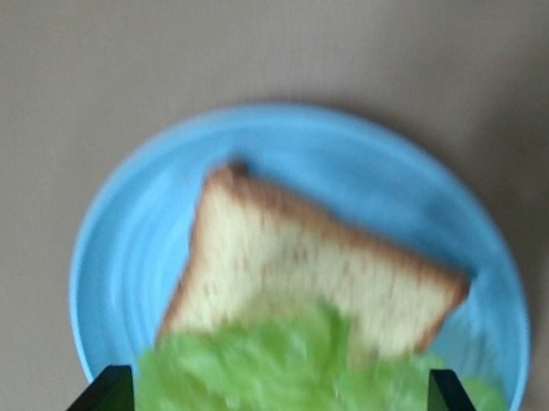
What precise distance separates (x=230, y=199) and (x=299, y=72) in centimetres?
6.1

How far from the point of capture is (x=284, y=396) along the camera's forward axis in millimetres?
183

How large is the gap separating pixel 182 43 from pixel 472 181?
13.6 centimetres

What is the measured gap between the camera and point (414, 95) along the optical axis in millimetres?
198

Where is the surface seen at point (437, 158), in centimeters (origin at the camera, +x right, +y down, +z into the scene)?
(6.7, -2.0, 20.2)

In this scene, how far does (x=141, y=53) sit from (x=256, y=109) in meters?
0.057

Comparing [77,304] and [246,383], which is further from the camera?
[77,304]

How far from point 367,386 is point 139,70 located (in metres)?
0.164

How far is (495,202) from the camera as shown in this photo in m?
0.200

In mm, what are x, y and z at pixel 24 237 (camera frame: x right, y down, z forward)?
(-128, 16, 270)

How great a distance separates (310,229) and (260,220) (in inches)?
0.76

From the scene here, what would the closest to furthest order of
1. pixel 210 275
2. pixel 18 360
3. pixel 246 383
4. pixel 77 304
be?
pixel 246 383, pixel 210 275, pixel 77 304, pixel 18 360

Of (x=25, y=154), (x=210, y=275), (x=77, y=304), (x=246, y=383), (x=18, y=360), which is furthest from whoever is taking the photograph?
(x=18, y=360)

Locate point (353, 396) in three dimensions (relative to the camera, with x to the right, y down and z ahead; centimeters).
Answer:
(2.9, 7.0, 18.5)

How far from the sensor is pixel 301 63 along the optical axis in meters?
0.207

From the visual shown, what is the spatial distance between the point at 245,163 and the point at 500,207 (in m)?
0.106

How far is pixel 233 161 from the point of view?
0.662 feet

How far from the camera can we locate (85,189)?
0.252m

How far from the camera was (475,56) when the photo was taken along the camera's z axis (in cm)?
18.7

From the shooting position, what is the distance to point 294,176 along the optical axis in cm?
20.7

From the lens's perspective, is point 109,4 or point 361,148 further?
point 109,4

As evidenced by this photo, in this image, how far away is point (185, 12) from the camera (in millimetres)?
215
